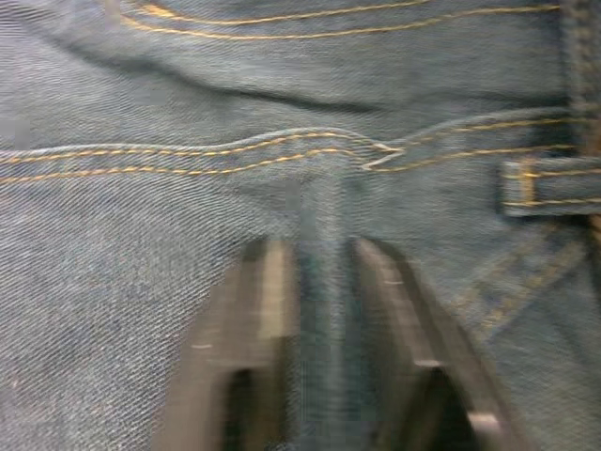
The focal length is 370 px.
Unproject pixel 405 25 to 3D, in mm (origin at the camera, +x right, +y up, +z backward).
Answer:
(32, 60, -111)

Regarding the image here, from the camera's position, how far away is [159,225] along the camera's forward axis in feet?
0.332

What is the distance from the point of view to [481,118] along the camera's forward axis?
10.6 cm

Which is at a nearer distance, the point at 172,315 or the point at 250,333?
the point at 250,333

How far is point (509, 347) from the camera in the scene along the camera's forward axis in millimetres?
91

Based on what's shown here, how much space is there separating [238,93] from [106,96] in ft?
0.134

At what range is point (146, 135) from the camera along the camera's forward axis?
0.355 feet

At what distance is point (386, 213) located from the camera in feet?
0.339

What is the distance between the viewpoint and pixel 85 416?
0.275 feet

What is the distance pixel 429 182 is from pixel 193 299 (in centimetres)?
7.1

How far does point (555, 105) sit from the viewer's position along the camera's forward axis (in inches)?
4.00

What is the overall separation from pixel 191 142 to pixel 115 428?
0.075 meters

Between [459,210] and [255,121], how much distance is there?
63 millimetres

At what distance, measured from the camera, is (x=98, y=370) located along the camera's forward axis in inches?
3.46

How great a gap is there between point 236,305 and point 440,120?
0.263 feet

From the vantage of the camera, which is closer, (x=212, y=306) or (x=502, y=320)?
(x=212, y=306)

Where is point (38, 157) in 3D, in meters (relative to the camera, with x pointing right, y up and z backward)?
(-0.076, 0.020, -0.107)

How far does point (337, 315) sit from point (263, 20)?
91mm

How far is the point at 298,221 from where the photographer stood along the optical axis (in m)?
0.101

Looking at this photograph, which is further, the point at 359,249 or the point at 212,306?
the point at 359,249

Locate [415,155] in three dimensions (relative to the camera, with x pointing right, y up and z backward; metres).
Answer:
(0.033, 0.020, -0.106)
